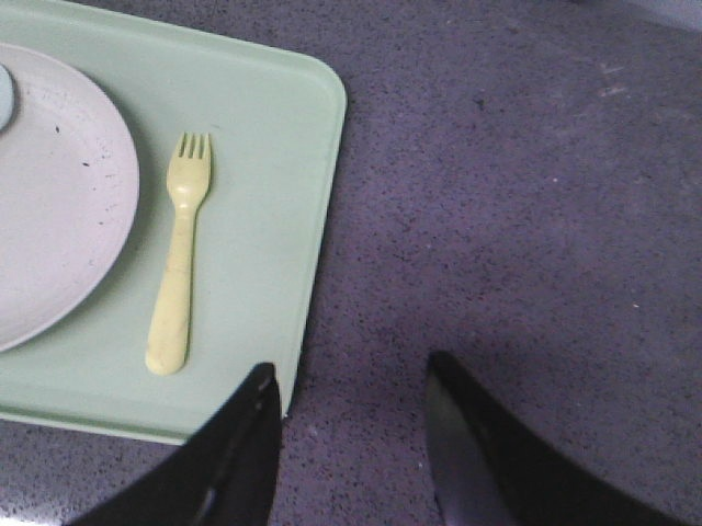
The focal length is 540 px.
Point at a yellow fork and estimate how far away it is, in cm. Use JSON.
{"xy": [189, 169], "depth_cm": 35.0}
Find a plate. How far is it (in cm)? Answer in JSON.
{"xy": [69, 167], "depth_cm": 34.1}
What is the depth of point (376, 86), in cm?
39.6
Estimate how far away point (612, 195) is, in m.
0.398
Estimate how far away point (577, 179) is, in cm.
39.8
